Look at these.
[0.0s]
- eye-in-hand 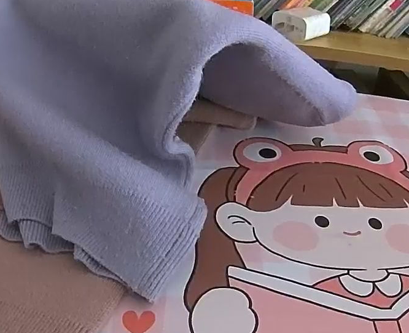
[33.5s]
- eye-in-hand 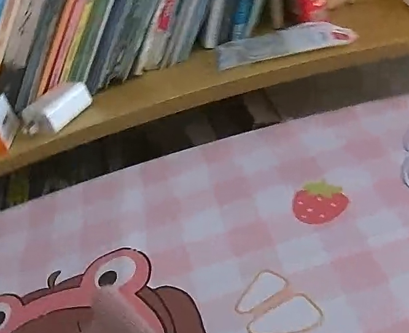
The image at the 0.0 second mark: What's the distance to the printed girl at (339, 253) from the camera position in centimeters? 25.9 centimeters.
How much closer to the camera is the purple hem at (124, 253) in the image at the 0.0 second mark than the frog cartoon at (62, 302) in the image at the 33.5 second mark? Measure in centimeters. 5.1 centimeters.
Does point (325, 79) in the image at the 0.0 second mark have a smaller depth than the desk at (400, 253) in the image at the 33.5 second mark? No.
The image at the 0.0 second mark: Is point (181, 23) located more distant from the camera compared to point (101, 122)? No.
